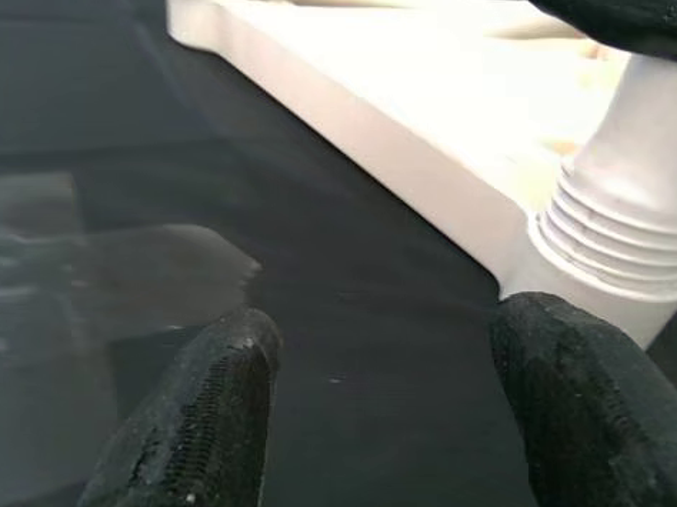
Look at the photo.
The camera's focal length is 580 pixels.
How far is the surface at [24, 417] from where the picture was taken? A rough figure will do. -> 6 in.
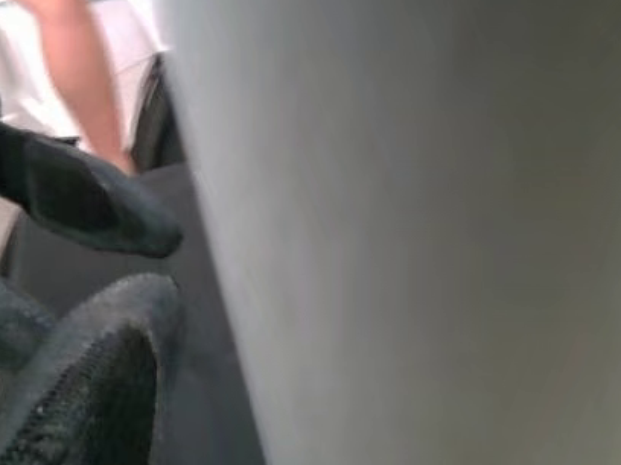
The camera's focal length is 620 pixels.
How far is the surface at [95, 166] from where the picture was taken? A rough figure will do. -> 8 in.
